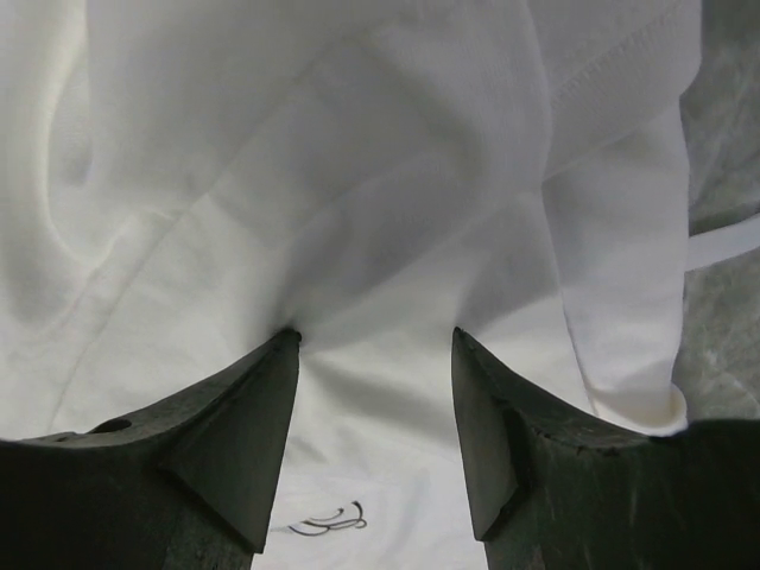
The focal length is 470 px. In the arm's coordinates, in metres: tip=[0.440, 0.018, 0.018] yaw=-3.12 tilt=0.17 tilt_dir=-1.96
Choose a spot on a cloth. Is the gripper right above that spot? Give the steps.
Cloth: pixel (371, 175)
Where the gripper would land: (372, 327)
Gap right in the picture ≈ 0.001 m
Gap up in the picture ≈ 0.053 m
Picture right, in the arm's axes = (cos(yaw), sin(yaw)) = (cos(-3.12), sin(-3.12)) = (-1.000, -0.022)
Picture up, in the arm's axes = (-sin(yaw), cos(yaw)) = (0.022, -1.000)
Move = gap right × picture right + gap up × picture up = 0.001 × (-1.000, -0.022) + 0.053 × (0.022, -1.000) = (0.000, -0.053) m
Goal = tip + move = (0.440, 0.018) + (0.000, -0.053) = (0.440, -0.035) m
Length of the move = √(0.000² + (-0.053)²) = 0.053 m
Lined up (within 0.02 m)? 0.053 ≥ 0.02, so no
